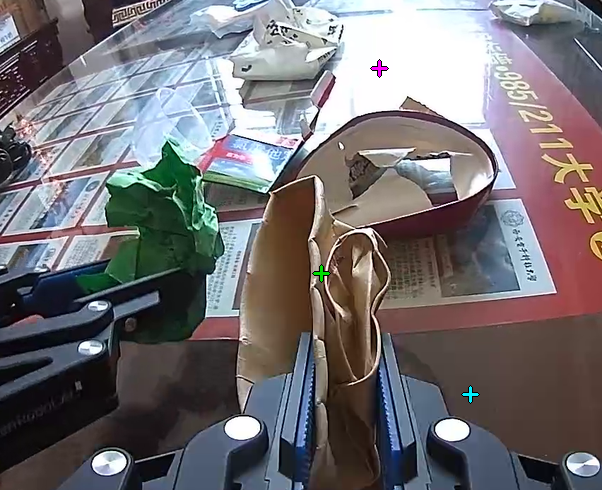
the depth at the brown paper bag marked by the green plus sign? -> Maybe 121 mm.
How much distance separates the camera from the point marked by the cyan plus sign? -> The point marked by the cyan plus sign sits about 163 mm away.
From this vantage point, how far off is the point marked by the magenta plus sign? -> Depth: 404 mm.
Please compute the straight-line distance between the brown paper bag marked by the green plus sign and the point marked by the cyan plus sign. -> The distance is about 94 mm.
